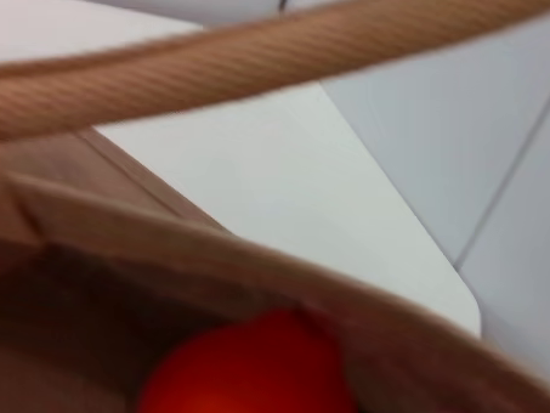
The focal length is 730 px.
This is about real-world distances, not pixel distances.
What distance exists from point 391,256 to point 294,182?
93 mm

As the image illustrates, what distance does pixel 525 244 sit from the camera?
46.5 cm

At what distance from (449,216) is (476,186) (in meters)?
0.038

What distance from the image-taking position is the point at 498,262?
0.490 m

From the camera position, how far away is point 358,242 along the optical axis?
1.704 ft

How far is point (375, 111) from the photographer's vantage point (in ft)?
2.119

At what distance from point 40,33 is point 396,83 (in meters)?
0.298

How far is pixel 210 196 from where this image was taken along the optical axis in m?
0.503

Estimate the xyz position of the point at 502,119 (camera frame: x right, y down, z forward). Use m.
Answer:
(0.152, -0.058, 0.492)

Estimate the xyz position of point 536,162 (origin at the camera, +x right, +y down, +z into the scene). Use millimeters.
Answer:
(164, -28, 460)

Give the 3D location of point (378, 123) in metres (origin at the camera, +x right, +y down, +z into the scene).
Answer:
(0.091, -0.073, 0.642)

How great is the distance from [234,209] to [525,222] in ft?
0.621

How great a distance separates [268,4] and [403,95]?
11.07 inches

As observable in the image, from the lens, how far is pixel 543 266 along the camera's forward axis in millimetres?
451

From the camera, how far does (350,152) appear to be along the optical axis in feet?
2.084

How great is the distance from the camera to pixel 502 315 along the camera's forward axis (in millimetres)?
491

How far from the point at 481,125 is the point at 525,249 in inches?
3.80

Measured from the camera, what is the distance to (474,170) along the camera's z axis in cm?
51.7
